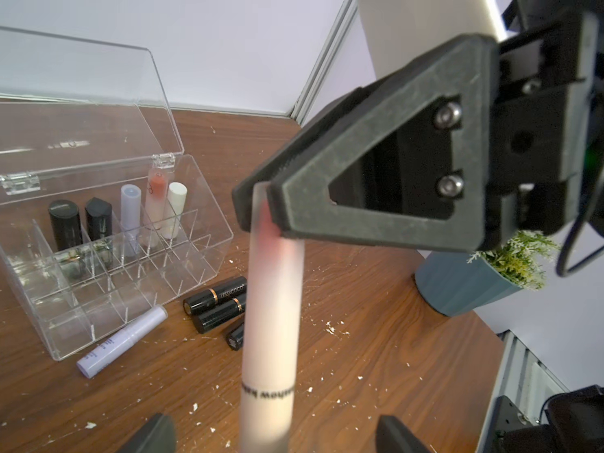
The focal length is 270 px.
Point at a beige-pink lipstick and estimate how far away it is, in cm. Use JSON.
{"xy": [271, 337], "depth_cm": 8.2}
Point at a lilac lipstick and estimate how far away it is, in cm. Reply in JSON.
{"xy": [124, 341], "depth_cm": 24.4}
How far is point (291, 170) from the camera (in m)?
0.07
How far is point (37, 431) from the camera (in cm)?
20.1
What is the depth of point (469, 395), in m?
0.42
